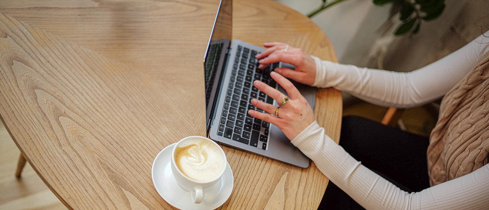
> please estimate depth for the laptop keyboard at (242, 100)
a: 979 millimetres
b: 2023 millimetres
a: 979 millimetres
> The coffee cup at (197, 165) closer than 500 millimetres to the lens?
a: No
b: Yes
a: No
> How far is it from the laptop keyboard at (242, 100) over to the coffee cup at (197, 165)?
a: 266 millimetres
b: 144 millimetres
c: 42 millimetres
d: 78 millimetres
a: 266 millimetres
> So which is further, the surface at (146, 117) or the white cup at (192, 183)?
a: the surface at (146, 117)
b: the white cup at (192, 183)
a: the surface at (146, 117)
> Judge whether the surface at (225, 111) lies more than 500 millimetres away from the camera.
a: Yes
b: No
a: Yes
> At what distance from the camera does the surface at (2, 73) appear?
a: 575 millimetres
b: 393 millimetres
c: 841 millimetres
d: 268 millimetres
c: 841 millimetres
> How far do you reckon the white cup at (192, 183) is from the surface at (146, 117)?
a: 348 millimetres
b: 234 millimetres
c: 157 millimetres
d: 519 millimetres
b: 234 millimetres
